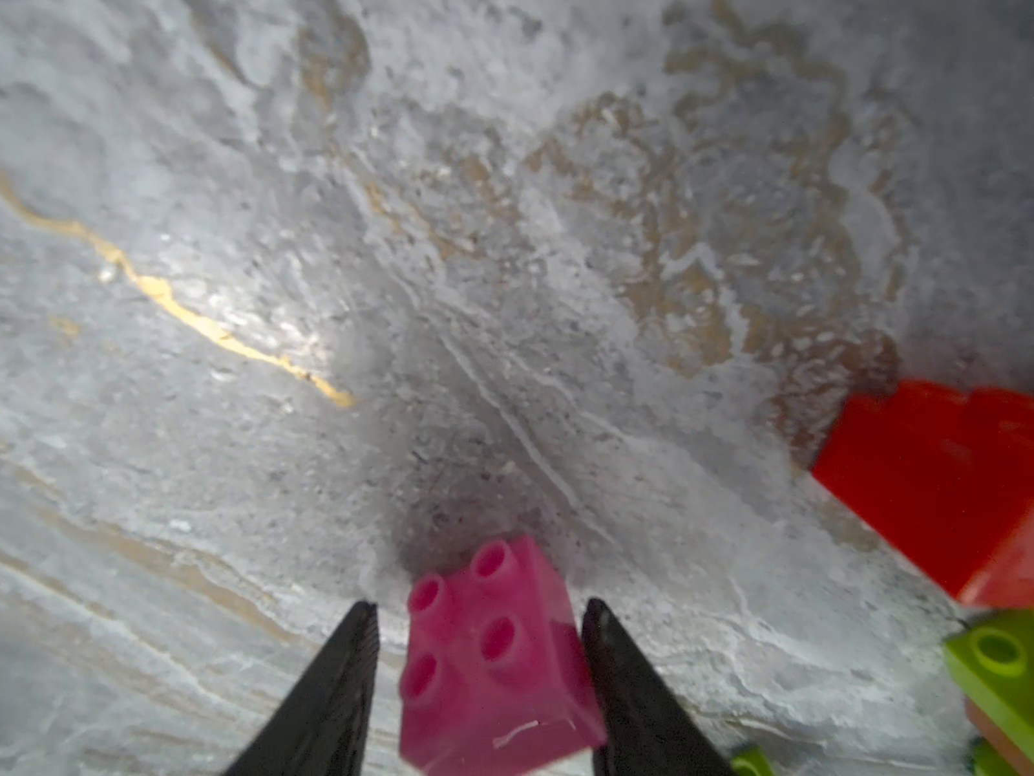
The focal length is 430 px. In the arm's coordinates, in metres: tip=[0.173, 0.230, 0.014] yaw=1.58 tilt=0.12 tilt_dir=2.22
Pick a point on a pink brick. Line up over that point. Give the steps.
Pink brick: pixel (495, 685)
Going straight down, the gripper lands at: (486, 627)
Offset right in the picture ≈ 0.000 m
Offset up in the picture ≈ 0.009 m (measured parallel to the ground, though from here the point appears below the landing spot)
Picture right, in the arm's axes = (cos(yaw), sin(yaw)) = (cos(1.58), sin(1.58)) = (-0.009, 1.000)
Picture up, in the arm's axes = (-sin(yaw), cos(yaw)) = (-1.000, -0.009)
Move = offset right × picture right + offset up × picture up = 0.000 × (-0.009, 1.000) + 0.009 × (-1.000, -0.009) = (-0.009, 0.000) m
New position = tip + move = (0.173, 0.230) + (-0.009, 0.000) = (0.164, 0.230) m
Distance to move = √((-0.009)² + 0.000²) = 0.009 m
Lined up to begin with (within 0.02 m)? 0.009 < 0.02, so yes
